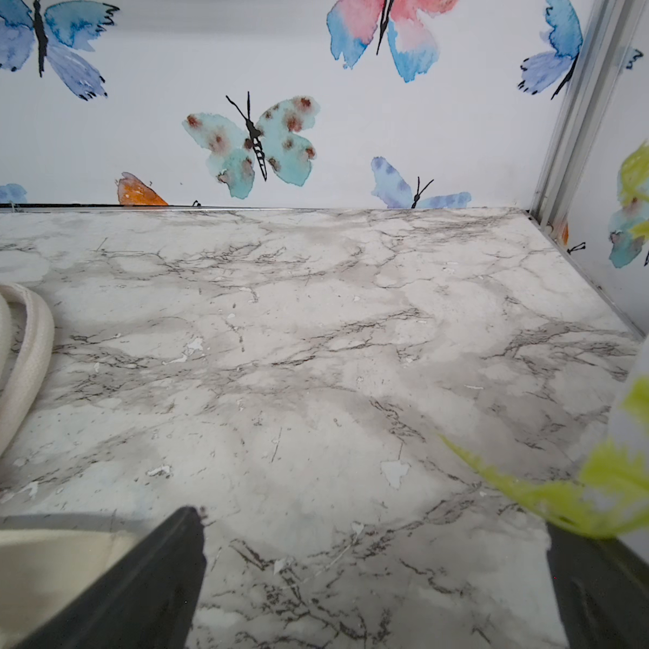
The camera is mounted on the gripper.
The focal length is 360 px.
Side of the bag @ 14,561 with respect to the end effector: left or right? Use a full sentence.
The bag @ 14,561 is positioned to the gripper's left.

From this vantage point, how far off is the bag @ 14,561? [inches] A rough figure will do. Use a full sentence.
The camera sees the bag @ 14,561 at a depth of 6 in.

